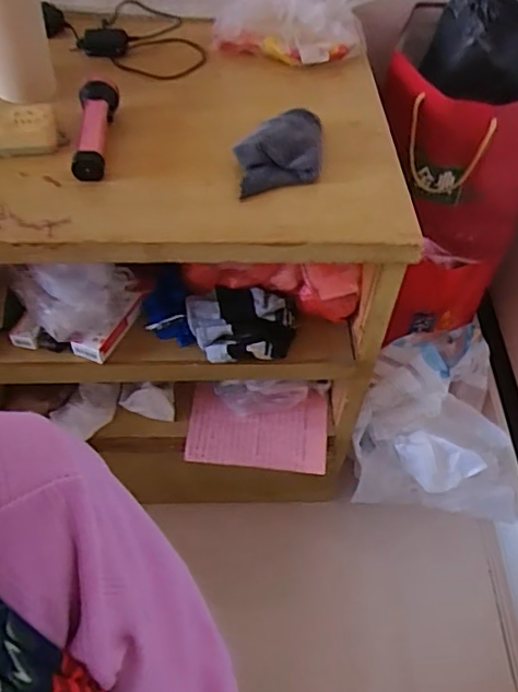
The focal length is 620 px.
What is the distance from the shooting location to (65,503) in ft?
0.688

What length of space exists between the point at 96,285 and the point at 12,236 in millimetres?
155

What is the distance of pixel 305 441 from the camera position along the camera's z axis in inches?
36.33

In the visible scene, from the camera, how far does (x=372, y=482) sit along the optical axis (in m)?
0.990

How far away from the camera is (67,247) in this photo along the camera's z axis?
1.925 ft

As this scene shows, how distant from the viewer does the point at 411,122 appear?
31.23 inches

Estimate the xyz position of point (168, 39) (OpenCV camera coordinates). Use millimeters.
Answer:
(-115, -392, 795)

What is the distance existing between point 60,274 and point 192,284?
0.175 m

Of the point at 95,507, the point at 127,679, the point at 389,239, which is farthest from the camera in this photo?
the point at 389,239

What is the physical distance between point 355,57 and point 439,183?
7.76 inches

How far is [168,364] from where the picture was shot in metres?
0.773

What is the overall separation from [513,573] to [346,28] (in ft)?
2.738

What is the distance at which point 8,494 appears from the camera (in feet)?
0.668

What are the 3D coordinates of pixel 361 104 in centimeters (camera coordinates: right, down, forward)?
(11.9, -28.0, 71.7)

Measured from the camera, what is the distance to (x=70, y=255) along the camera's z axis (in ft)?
1.947

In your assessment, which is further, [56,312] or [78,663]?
[56,312]

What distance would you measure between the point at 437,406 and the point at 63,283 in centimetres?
55.7

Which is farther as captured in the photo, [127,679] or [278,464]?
[278,464]

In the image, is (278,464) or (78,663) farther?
(278,464)

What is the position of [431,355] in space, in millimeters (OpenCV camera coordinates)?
(249, 14, 896)

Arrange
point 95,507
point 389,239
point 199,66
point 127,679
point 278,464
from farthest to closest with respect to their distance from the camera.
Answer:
1. point 278,464
2. point 199,66
3. point 389,239
4. point 127,679
5. point 95,507

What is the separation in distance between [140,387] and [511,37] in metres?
0.666

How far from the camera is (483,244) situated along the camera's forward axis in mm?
924
